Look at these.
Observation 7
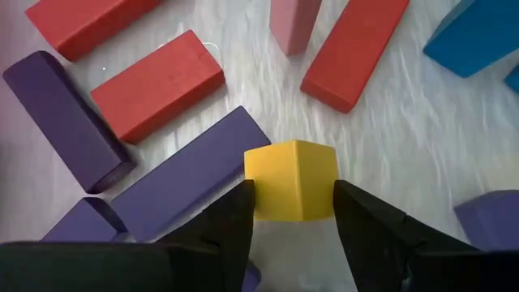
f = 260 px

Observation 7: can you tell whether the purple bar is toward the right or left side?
Left

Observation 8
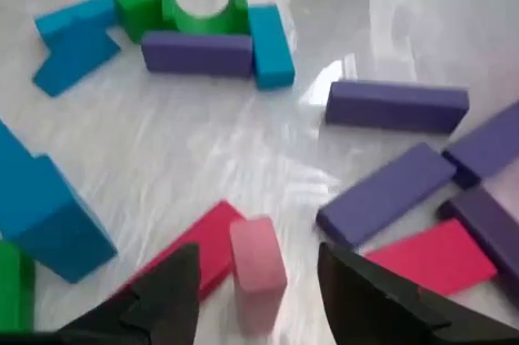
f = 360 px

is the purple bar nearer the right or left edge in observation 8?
Right

